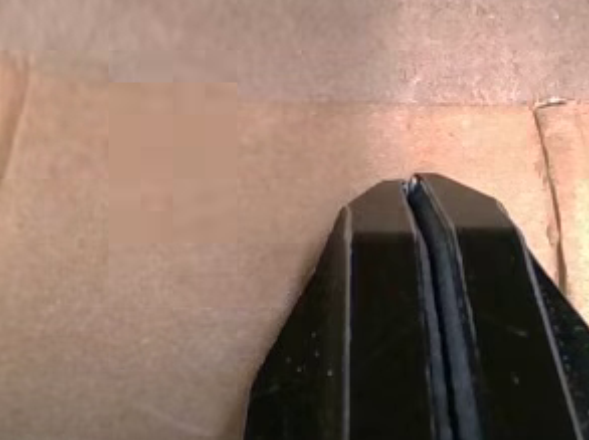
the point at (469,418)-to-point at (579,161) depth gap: 42 mm
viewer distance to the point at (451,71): 111 mm
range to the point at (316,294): 74 mm
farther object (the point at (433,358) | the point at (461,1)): the point at (461,1)
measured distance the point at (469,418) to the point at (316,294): 18 mm
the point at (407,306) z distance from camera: 70 mm
